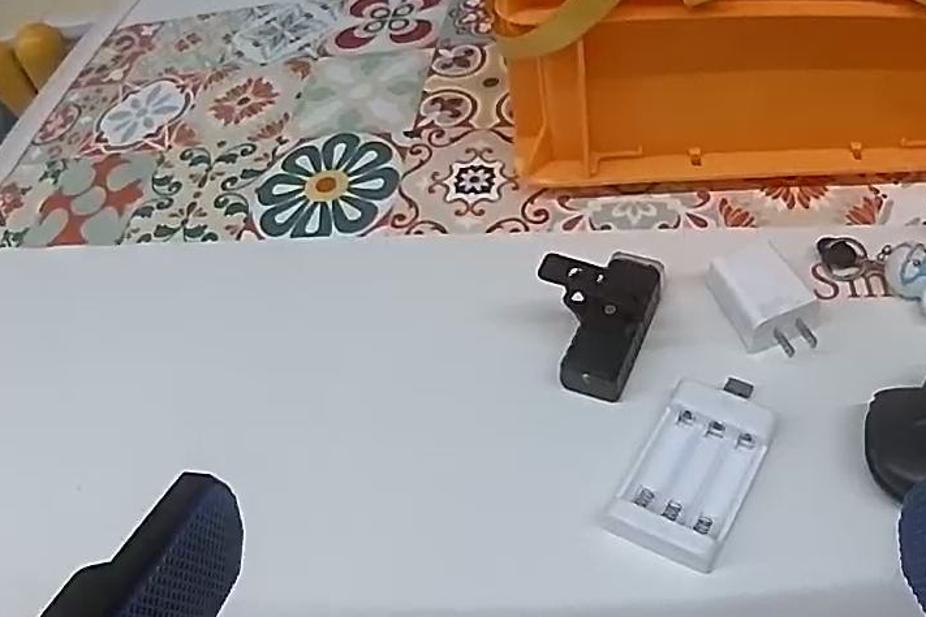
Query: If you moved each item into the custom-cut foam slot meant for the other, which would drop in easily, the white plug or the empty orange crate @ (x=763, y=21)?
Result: the white plug
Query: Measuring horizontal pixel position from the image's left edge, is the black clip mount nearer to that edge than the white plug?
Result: yes
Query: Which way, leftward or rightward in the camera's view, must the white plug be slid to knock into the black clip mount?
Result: leftward
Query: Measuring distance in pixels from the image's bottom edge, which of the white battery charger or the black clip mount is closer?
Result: the white battery charger
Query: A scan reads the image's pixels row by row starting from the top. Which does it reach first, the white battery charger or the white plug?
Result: the white plug
